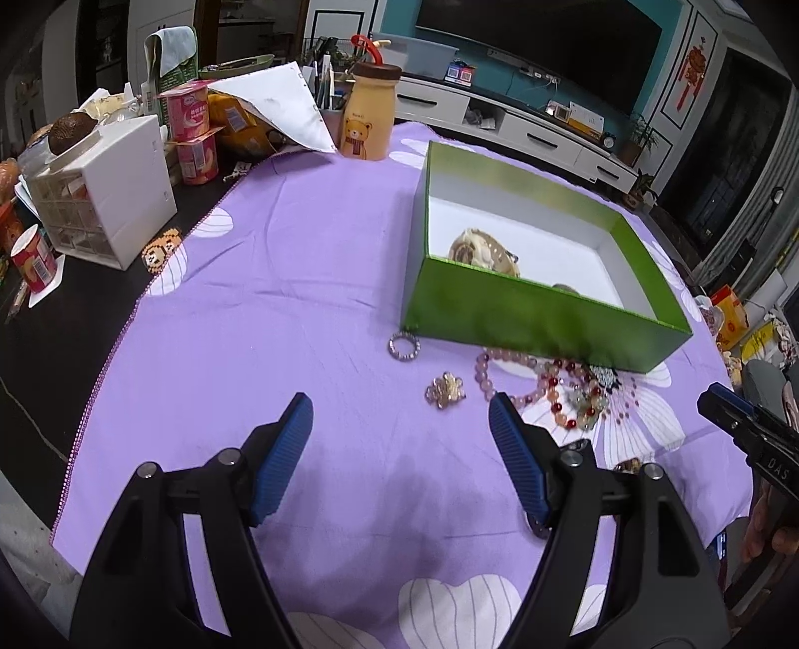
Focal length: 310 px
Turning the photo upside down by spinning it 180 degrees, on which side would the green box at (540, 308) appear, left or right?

left

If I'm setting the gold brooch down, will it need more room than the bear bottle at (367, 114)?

no

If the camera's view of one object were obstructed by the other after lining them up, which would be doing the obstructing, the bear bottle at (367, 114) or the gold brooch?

the gold brooch

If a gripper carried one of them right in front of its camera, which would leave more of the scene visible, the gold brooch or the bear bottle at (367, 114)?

the gold brooch

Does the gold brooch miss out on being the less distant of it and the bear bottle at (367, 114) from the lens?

no

